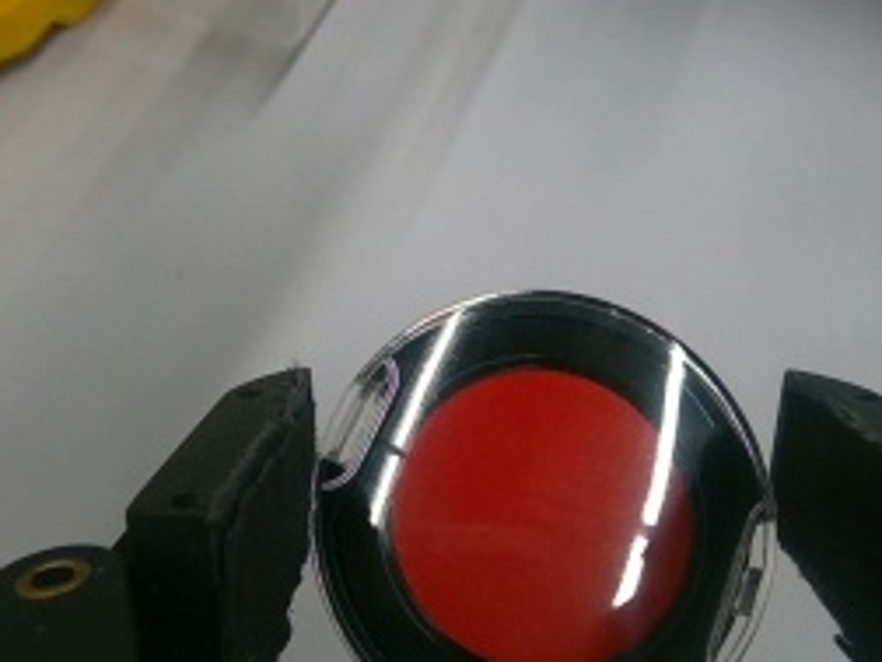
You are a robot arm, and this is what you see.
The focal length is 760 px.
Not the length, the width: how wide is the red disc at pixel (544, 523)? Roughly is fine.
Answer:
Approx. 0.03 metres
